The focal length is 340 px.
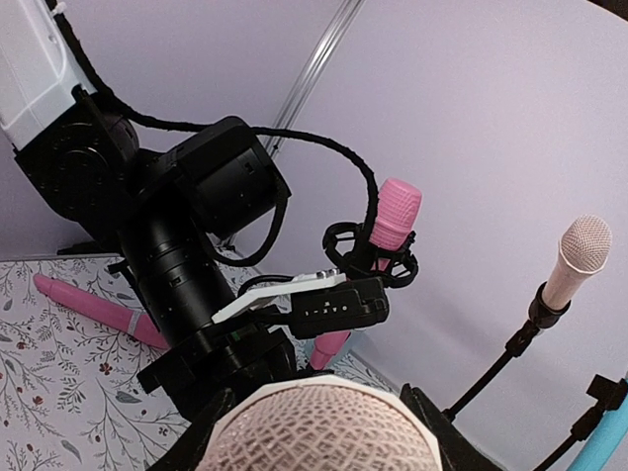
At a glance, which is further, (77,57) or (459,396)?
(459,396)

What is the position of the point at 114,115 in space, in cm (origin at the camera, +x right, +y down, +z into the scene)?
(-12.6, -7.6, 17.8)

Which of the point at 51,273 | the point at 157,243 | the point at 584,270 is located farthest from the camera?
the point at 51,273

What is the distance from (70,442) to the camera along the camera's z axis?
0.24m

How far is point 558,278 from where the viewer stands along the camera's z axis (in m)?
0.26

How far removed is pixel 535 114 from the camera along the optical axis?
0.52m

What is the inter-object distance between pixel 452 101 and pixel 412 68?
0.381 ft

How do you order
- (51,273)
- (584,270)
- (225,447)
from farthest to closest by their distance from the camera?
(51,273) → (584,270) → (225,447)

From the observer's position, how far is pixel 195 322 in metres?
0.18

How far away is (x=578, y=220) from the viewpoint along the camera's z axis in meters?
0.23

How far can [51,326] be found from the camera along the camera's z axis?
0.34 metres

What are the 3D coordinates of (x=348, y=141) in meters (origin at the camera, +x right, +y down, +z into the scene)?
(0.077, -0.209, 0.725)

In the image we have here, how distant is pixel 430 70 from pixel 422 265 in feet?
1.34

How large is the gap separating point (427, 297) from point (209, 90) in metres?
0.59

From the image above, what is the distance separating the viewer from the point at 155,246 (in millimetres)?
195

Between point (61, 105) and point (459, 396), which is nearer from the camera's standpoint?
point (61, 105)

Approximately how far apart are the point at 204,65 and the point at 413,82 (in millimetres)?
428

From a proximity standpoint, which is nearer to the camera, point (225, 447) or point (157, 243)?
point (225, 447)

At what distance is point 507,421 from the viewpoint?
0.55 m

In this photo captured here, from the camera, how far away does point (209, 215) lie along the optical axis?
0.20 meters

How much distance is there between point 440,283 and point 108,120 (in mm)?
617

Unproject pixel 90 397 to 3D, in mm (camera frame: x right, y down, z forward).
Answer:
(-257, 186, 298)

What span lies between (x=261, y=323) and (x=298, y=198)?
0.61m
